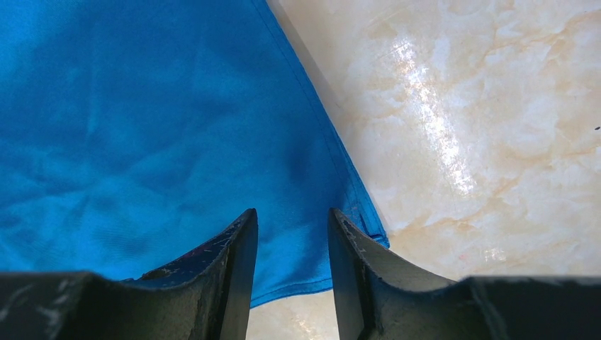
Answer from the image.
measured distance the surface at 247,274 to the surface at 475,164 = 124 mm
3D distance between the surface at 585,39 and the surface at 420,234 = 115 mm
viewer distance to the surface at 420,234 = 174 mm
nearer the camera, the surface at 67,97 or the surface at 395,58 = the surface at 395,58
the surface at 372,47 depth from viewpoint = 143 mm
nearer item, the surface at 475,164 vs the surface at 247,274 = the surface at 247,274
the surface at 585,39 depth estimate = 129 mm
